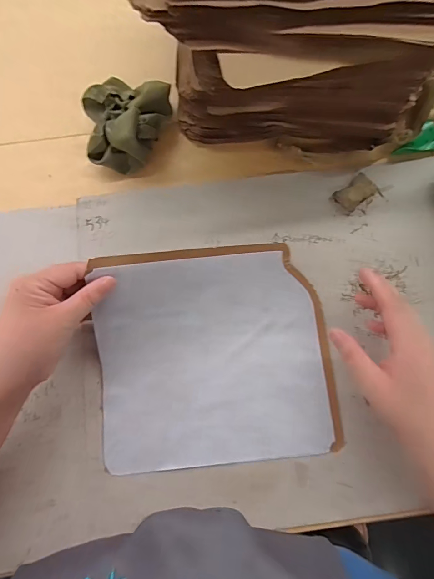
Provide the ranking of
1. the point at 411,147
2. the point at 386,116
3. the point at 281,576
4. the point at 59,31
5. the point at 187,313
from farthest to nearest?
the point at 59,31 → the point at 411,147 → the point at 386,116 → the point at 187,313 → the point at 281,576

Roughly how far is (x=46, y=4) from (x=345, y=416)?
71.7cm

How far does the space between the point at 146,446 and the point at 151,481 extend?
3.3cm

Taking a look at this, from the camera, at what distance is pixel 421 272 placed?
36.8 centimetres

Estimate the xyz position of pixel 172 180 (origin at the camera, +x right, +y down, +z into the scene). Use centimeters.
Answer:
(-5.3, -13.1, 40.0)

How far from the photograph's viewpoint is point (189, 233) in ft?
1.267

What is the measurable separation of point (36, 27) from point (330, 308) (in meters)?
0.607

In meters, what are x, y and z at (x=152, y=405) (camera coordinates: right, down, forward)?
(-0.065, 0.117, 0.336)

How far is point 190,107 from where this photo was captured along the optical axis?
1.214 ft

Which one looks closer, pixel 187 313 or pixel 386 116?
pixel 187 313

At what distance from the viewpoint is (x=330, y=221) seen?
15.12 inches

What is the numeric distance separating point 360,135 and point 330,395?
0.293 meters

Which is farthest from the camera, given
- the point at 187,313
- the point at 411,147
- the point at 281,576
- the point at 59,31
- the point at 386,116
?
the point at 59,31

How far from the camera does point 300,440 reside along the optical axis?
335 millimetres

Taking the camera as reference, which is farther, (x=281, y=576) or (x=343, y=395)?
(x=343, y=395)

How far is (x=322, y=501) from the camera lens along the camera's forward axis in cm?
32.2

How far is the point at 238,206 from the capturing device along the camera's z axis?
1.280 ft

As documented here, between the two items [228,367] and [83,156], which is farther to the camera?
[83,156]

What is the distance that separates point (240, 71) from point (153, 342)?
0.822 feet

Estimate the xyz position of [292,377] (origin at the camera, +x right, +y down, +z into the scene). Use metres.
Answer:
(0.077, 0.090, 0.342)

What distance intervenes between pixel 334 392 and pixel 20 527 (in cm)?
33.3

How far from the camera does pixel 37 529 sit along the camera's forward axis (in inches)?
12.52

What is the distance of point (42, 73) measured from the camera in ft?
1.764
